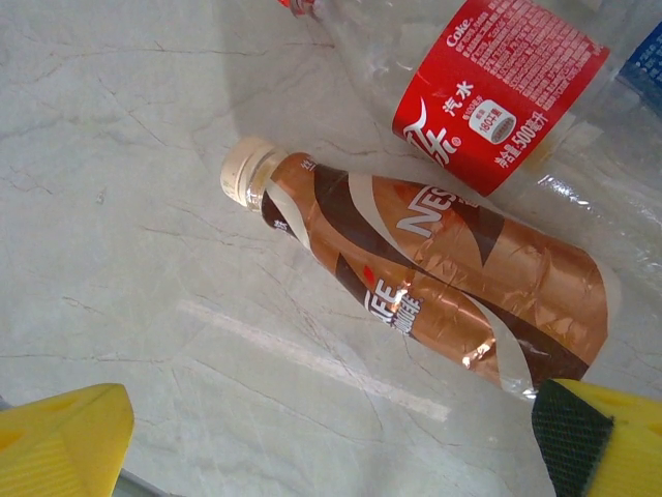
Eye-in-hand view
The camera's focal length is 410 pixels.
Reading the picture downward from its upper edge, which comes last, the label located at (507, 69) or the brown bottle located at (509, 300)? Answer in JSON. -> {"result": "the brown bottle"}
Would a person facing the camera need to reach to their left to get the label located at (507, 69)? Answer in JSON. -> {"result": "yes"}
